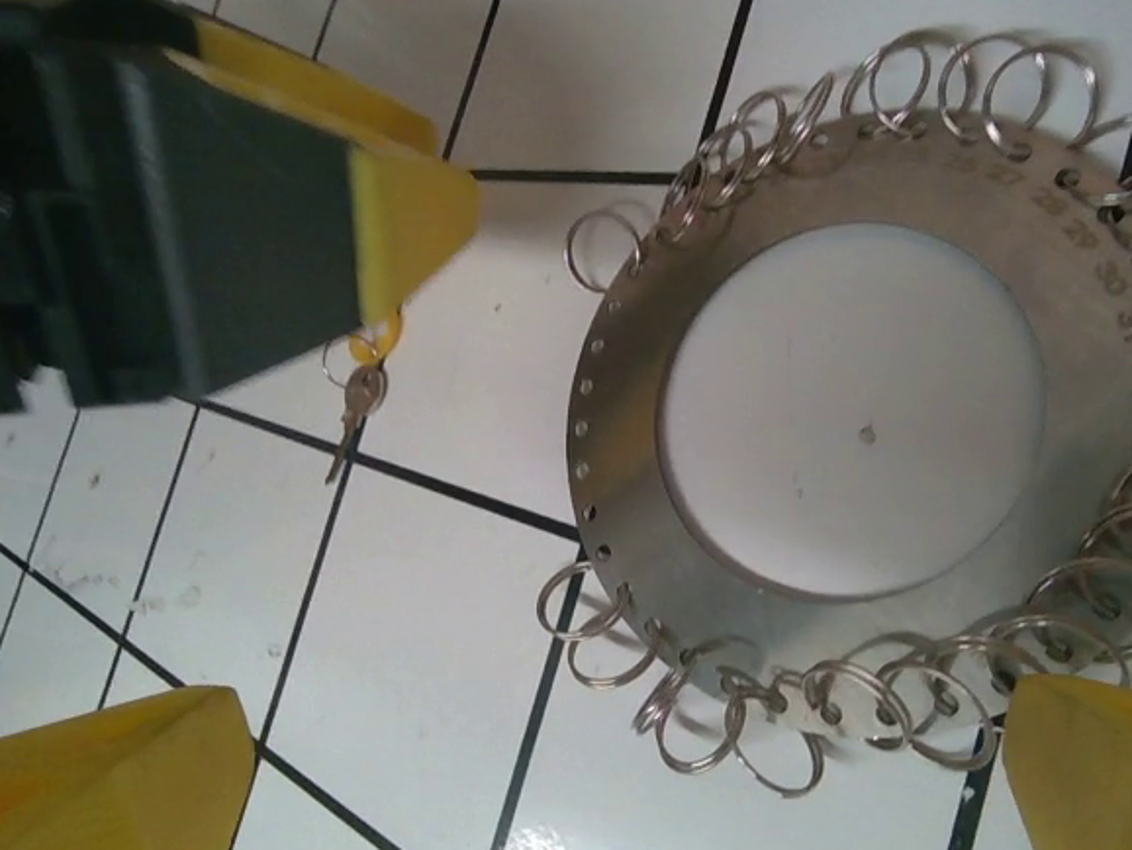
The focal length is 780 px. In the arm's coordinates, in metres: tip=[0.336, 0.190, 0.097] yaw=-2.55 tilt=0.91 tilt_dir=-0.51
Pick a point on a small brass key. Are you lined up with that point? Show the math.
Small brass key: at (353, 408)
Spot straight below the gripper: (828, 704)
Gap right in the image ~ -0.149 m
Gap up in the image ~ 0.095 m
Image right, in the arm's axes = (cos(yaw), sin(yaw)) = (cos(-2.55), sin(-2.55)) = (-0.830, -0.558)
Image up, in the arm's axes = (-sin(yaw), cos(yaw)) = (0.558, -0.830)
Move = gap right * image right + gap up * image up = -0.149 * (-0.830, -0.558) + 0.095 * (0.558, -0.830) = (0.177, 0.004) m
Goal = tip + move = (0.336, 0.190) + (0.177, 0.004) = (0.513, 0.194) m
Length of the move = sqrt(0.177**2 + 0.004**2) = 0.177 m
Lined up (within 0.02 m)? 0.177 >= 0.02, so no
